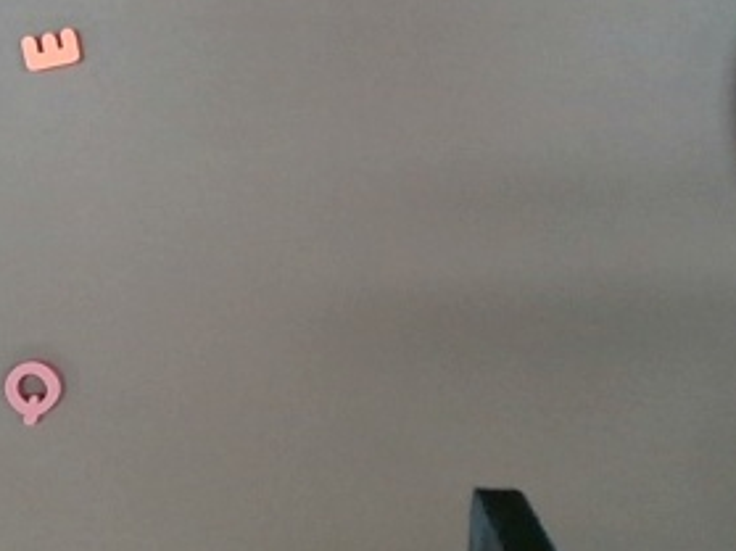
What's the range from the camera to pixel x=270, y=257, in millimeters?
around 615 millimeters

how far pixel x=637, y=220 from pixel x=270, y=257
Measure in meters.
around 0.221 meters

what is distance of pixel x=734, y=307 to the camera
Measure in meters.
around 0.656 meters

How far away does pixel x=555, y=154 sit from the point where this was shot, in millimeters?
around 625 millimeters

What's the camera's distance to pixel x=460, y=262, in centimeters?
around 63.0 centimeters

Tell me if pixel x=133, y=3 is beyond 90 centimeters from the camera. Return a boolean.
false

